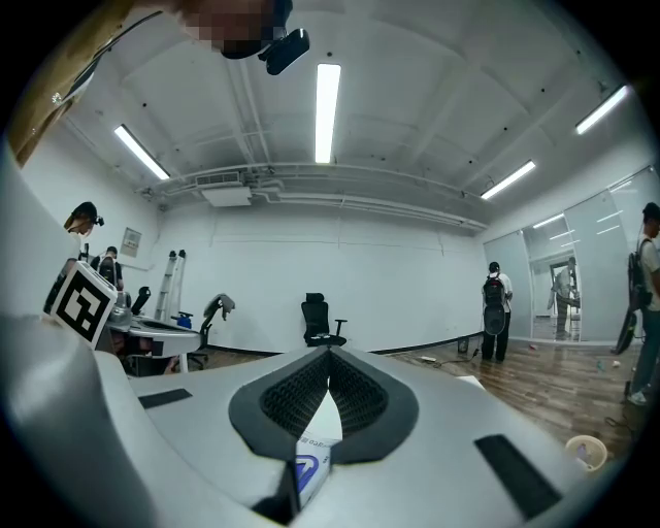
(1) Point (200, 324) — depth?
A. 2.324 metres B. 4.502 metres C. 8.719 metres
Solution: A.
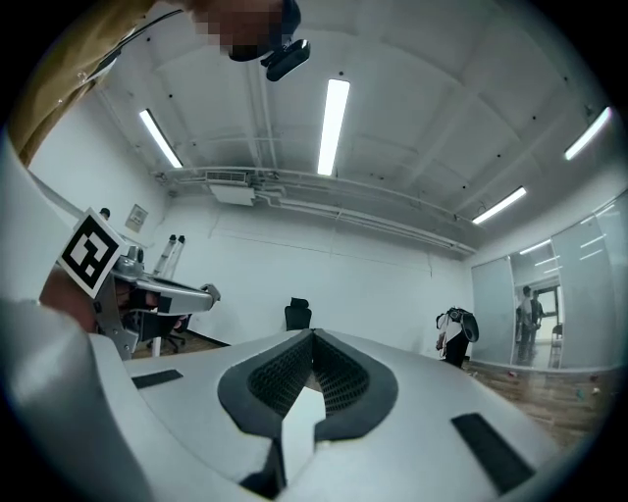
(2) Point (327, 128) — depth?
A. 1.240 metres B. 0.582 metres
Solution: A.
